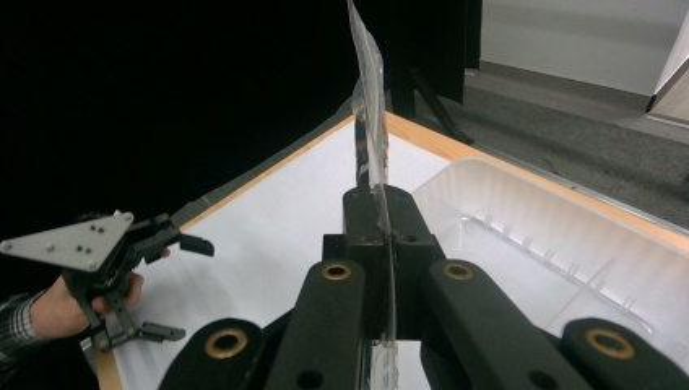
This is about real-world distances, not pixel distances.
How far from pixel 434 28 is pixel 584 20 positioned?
0.591 m

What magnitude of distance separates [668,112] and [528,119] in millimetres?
491

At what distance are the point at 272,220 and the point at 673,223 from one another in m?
1.232

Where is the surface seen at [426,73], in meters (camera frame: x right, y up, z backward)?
(0.366, 0.535, -1.563)

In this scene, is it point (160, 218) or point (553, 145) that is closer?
point (160, 218)

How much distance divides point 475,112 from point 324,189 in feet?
4.415

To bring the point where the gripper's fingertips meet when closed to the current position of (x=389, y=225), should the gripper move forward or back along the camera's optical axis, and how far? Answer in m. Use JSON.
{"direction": "back", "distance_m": 0.026}

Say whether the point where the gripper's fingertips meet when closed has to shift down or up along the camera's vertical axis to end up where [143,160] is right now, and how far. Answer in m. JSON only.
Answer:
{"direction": "up", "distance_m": 0.111}

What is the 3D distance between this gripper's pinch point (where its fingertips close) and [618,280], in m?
0.330

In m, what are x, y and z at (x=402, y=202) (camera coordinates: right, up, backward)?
(0.016, -0.002, -0.100)

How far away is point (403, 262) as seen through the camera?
7.8 cm

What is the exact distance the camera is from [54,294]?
1.159 feet

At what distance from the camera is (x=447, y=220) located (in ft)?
1.430

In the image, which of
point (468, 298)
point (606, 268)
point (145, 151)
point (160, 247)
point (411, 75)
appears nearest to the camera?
point (468, 298)

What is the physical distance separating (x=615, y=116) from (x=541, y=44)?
0.436 meters

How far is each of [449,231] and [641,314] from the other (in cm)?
19.5

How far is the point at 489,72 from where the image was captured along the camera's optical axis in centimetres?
183.9

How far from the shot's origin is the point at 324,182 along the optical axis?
55.6cm

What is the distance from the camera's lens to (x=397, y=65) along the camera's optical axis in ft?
5.096

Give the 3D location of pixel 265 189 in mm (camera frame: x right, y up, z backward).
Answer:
(-127, 9, -577)

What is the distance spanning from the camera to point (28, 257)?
0.294 metres

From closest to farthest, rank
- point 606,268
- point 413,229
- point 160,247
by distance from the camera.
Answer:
point 413,229
point 606,268
point 160,247

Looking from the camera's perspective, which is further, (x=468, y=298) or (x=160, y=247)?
(x=160, y=247)

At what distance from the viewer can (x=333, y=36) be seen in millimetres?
1409

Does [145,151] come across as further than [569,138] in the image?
No

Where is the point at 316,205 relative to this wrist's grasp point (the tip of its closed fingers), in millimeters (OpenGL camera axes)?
(-50, -10, -413)

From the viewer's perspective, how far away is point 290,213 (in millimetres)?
525
